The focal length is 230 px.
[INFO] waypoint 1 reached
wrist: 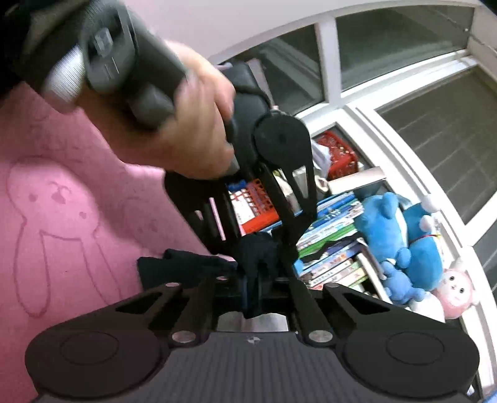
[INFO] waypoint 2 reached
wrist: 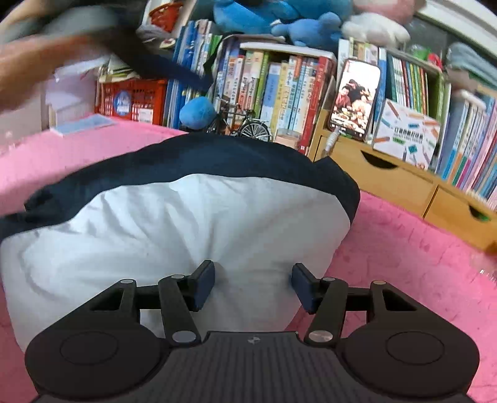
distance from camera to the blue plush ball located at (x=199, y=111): 17 inches.
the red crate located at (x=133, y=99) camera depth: 20 inches.
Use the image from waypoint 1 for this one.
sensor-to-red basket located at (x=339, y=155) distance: 23 inches.
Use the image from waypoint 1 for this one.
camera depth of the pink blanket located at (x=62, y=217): 4 inches.
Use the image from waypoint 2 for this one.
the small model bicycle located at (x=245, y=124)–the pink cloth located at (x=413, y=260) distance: 16 inches.
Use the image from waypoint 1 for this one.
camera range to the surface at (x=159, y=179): 11 inches.
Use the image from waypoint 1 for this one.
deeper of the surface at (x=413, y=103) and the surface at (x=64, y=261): The surface at (x=413, y=103).
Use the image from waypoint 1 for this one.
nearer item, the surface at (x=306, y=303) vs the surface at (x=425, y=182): The surface at (x=306, y=303).
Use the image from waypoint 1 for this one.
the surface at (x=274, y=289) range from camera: 4 inches.
